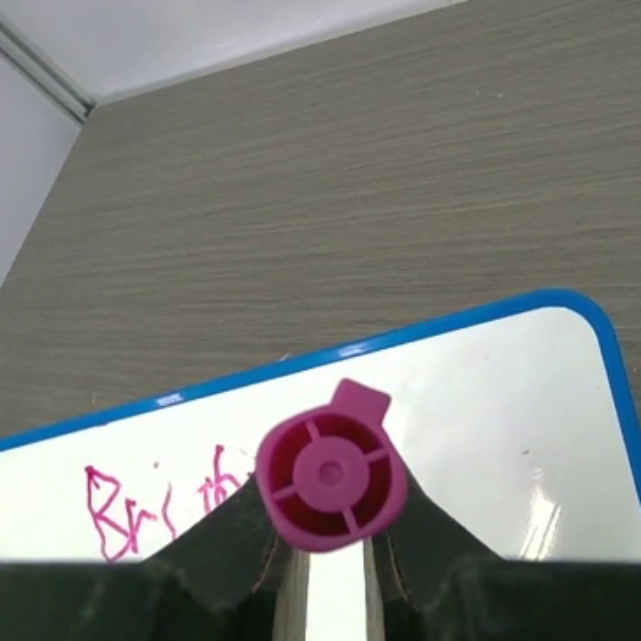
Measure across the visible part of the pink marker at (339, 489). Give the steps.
Actual size ≈ 1.6 cm
Edges: (313, 410), (356, 540)
Apparent size = √((356 − 313)² + (540 − 410)²) = 137 px
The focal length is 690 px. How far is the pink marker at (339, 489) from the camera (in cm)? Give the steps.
Distance = focal length × actual size ÷ apparent size = 690 × 1.6 ÷ 137 = 8.1 cm
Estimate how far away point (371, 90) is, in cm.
55.2
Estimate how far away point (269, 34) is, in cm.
67.4
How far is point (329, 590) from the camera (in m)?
0.271
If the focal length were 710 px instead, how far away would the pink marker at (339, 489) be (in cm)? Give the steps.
Distance = focal length × actual size ÷ apparent size = 710 × 1.6 ÷ 137 = 8.3 cm
